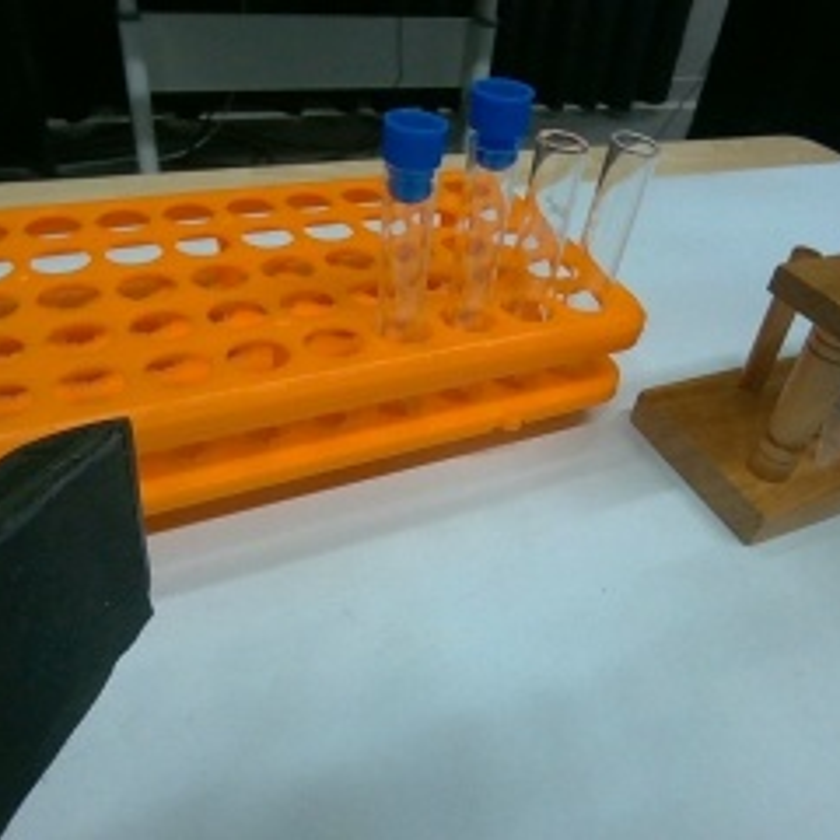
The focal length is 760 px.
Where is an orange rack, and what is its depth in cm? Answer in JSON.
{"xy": [173, 309], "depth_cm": 22.9}
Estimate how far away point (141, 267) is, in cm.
24.5
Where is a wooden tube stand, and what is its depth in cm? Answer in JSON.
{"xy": [729, 425], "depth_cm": 27.1}
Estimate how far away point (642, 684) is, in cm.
20.5
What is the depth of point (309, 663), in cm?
19.8
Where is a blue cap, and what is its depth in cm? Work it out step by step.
Location: (414, 131)
Edge pixels: (414, 110), (414, 201)
Size in pixels = 201 - 110 = 91 px
True size ≈ 2.3 cm
Distance = focal length * true size / size in pixels = 760 * 2.3 / 91 = 19.2 cm
